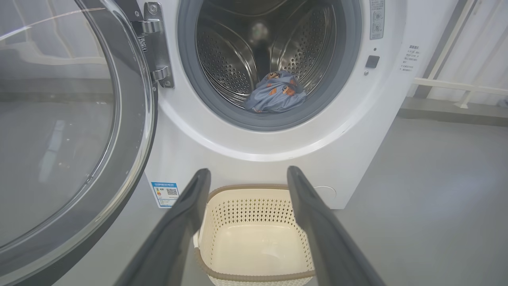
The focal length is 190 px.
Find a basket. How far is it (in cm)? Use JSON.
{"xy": [251, 243], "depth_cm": 51.7}
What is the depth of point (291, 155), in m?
0.468
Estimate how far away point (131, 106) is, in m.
0.238
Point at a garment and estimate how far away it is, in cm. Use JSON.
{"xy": [278, 95], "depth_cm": 45.2}
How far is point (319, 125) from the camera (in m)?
0.437
